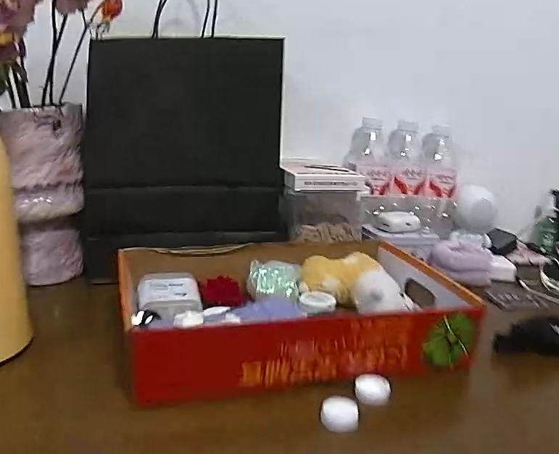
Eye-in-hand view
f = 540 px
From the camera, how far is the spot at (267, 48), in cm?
67.3 centimeters
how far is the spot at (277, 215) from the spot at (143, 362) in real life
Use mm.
368 millimeters
